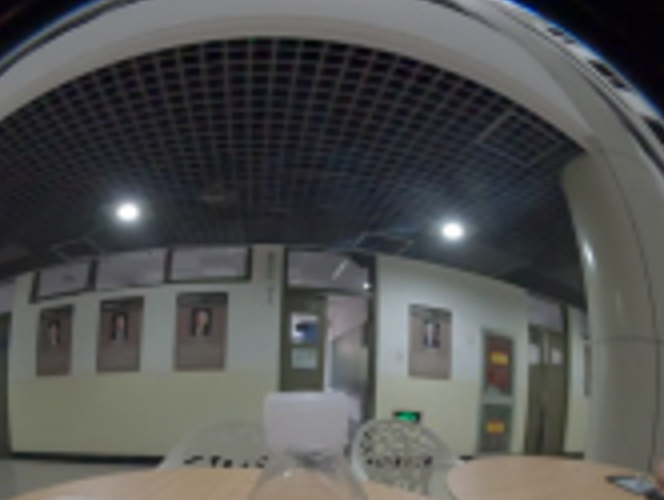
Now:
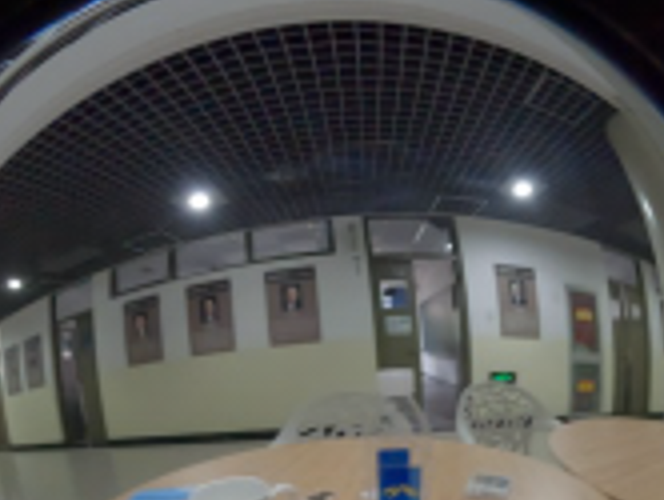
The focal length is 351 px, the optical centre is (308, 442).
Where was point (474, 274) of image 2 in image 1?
[388, 313]
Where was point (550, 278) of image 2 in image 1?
[467, 321]
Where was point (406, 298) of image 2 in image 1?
[316, 333]
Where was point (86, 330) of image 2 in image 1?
[2, 333]
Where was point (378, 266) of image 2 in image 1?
[291, 298]
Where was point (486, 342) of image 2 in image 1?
[392, 380]
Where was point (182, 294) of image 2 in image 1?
[96, 306]
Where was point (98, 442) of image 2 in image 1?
[2, 452]
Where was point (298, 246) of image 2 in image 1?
[215, 270]
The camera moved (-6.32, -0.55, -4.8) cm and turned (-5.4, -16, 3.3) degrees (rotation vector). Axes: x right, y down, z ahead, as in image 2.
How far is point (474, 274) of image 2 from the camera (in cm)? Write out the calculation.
Same point in image 1: (388, 313)
Lens distortion: too large to triangulate
Estimated depth ≈ 336.4 cm
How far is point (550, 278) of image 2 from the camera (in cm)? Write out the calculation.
Same point in image 1: (467, 321)
Lens distortion: too large to triangulate
Estimated depth ≈ 320.0 cm
